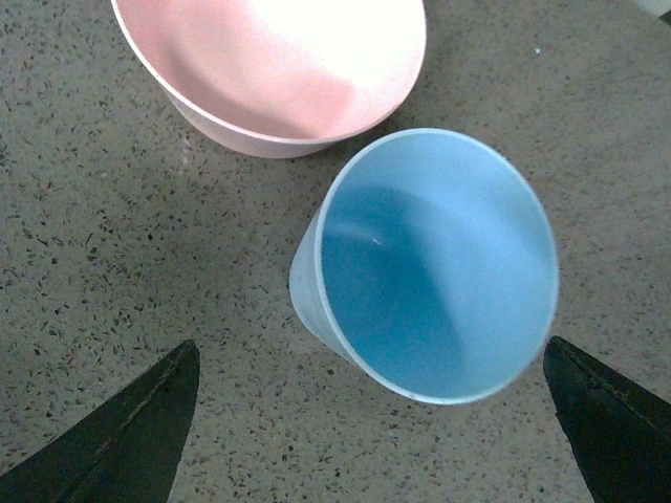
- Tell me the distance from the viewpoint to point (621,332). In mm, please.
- Approximately 233 millimeters
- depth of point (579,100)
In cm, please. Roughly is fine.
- Approximately 26 centimeters
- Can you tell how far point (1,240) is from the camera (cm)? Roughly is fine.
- Approximately 15 centimeters
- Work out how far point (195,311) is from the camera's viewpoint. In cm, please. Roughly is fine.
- Approximately 16 centimeters
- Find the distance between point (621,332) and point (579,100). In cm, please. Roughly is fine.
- Approximately 14 centimeters
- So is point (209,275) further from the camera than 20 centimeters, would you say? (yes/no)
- No
